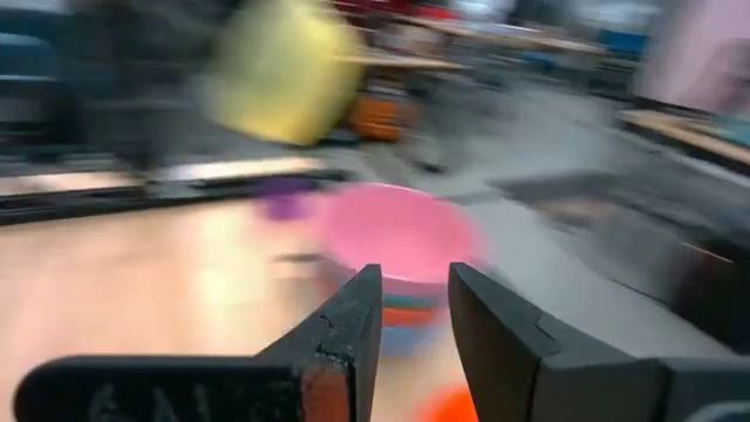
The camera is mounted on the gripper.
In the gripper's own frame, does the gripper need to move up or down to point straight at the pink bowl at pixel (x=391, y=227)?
Shift down.
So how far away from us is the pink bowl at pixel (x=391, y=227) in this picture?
I'd say 390 mm.
